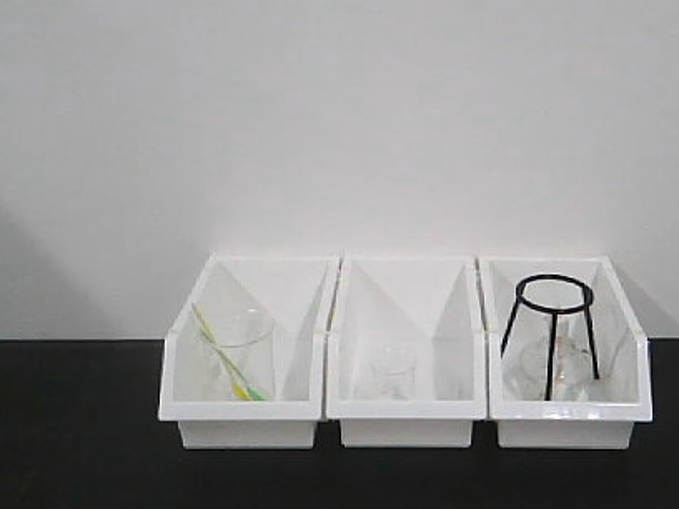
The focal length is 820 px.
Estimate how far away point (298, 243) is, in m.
0.962
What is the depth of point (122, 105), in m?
0.899
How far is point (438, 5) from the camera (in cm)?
85.1
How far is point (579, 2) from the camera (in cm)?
85.1
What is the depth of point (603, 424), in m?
0.791
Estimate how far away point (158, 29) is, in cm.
86.5
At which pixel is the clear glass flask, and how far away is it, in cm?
(571, 351), 88.1 cm
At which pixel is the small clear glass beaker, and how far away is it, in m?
(395, 368), 0.933 m
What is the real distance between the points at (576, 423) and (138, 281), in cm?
54.2
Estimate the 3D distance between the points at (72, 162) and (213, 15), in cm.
24.0
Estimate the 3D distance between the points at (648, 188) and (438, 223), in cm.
24.2
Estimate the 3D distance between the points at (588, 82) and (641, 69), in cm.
5.8
